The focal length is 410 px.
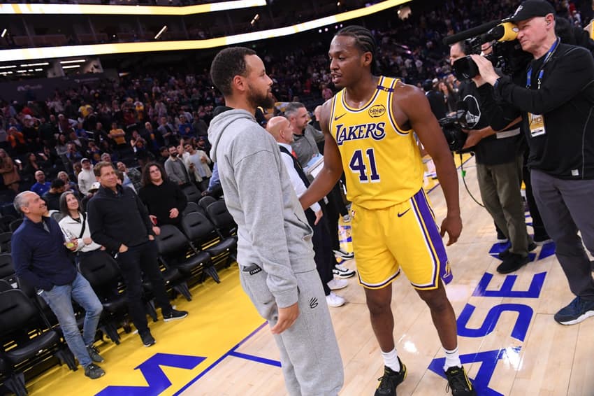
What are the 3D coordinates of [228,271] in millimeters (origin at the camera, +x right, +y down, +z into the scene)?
(-889, 952, 5316)

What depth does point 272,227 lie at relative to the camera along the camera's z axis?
4.76ft

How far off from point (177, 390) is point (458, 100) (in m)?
3.01

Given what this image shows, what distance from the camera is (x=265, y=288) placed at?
61.6 inches

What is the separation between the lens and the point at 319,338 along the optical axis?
163 centimetres

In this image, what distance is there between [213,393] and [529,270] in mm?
2560

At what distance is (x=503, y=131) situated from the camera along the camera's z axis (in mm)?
3039

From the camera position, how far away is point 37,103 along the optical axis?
1343 centimetres

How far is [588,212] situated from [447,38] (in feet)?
3.83

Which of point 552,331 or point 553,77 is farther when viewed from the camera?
point 552,331

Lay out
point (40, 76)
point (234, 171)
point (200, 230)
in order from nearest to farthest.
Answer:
point (234, 171) < point (200, 230) < point (40, 76)

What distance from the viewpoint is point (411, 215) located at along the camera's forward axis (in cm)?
200

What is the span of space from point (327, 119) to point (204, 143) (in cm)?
851

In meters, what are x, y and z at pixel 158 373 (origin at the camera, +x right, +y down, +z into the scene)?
(-1.10, 1.40, 3.29)

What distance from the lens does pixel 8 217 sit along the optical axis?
22.5 feet

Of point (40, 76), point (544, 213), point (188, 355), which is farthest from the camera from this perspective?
point (40, 76)

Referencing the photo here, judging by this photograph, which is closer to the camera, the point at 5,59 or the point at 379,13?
the point at 5,59

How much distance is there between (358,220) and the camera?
7.09 ft

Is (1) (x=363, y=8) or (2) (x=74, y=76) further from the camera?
(1) (x=363, y=8)

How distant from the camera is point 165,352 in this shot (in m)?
3.62

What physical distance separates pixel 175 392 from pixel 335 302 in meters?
1.44

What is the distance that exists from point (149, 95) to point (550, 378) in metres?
16.7

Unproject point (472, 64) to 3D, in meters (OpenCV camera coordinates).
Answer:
(0.92, -0.70, 2.16)
